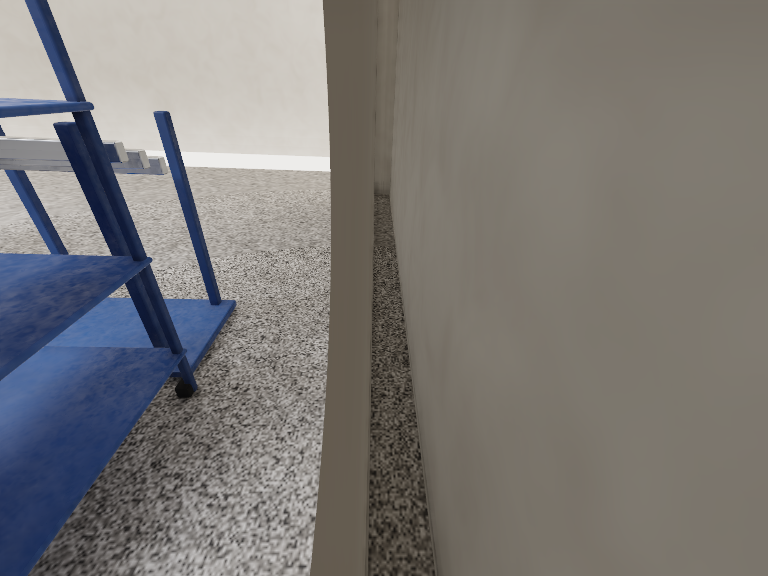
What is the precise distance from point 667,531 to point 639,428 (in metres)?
0.08

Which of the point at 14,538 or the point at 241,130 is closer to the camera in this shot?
the point at 14,538

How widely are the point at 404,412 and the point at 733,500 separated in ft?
4.95

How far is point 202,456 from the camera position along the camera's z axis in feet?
4.63

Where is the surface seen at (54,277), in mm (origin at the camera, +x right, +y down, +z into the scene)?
(-1183, -38, 1157)

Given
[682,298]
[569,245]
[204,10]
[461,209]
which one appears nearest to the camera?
[682,298]

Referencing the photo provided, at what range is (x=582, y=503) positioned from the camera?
14.60 inches

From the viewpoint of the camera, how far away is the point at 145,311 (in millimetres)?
1555

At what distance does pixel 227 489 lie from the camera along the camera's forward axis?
1300 mm

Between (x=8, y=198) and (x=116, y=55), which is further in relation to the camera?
(x=116, y=55)

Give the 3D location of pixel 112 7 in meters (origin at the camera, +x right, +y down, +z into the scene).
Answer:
(-4.928, -5.091, 5.853)

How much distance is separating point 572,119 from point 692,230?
228 millimetres

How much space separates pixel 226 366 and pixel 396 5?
436.0cm

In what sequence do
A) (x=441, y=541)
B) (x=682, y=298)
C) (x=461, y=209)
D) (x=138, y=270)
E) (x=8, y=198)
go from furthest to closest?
1. (x=8, y=198)
2. (x=138, y=270)
3. (x=441, y=541)
4. (x=461, y=209)
5. (x=682, y=298)

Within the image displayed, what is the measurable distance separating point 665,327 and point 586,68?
0.31 m

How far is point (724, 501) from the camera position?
22.4cm

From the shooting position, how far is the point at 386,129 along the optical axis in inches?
176.29

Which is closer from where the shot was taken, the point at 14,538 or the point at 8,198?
the point at 14,538

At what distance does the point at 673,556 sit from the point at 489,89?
2.584 feet

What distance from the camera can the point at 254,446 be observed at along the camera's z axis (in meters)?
1.46

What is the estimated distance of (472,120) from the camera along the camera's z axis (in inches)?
32.41

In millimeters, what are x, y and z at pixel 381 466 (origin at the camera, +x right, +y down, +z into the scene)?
(-11, 777, 1403)

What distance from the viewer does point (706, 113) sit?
0.792ft
